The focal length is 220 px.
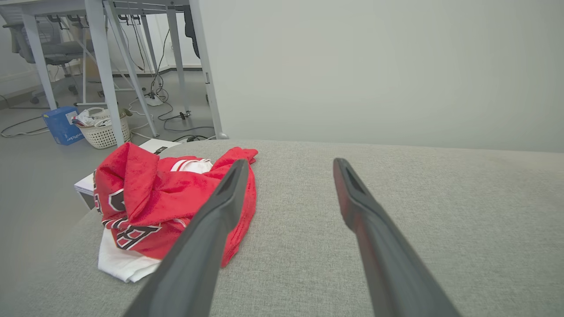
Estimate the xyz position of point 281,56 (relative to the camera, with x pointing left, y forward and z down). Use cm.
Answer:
(0.6, 60.2, -26.6)

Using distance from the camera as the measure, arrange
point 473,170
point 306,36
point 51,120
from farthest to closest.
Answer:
point 51,120, point 306,36, point 473,170

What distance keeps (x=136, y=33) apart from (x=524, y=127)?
2906 mm

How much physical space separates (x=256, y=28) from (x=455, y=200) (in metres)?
0.581

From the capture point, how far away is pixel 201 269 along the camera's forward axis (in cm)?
6.0

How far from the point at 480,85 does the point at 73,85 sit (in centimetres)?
303.9

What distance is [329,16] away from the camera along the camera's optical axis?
53.1 centimetres

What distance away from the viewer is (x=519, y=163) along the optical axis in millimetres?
386

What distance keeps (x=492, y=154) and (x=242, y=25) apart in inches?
25.80

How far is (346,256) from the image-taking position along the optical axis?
0.234m

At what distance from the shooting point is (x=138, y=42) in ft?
7.174

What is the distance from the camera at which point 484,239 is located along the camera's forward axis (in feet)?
0.798

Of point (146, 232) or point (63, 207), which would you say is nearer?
point (146, 232)

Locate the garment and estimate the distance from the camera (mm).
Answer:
(163, 198), 228 mm

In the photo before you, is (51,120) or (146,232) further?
(51,120)

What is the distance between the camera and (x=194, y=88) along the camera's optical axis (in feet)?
7.326

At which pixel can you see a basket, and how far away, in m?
[104, 131], 1.159 m

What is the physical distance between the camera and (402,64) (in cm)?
55.8

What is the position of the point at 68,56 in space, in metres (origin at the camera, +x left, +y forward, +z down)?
(1.894, 1.787, -0.838)
